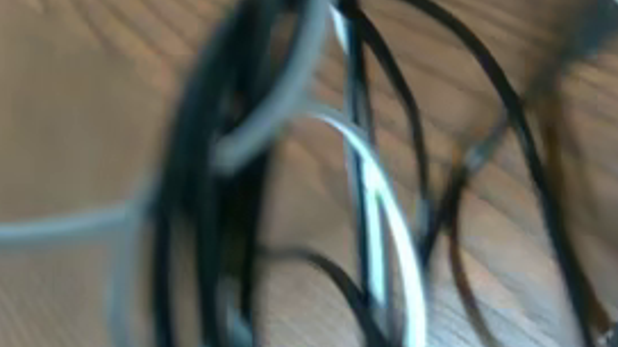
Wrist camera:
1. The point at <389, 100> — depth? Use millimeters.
289mm
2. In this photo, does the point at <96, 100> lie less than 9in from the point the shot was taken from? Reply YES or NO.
NO
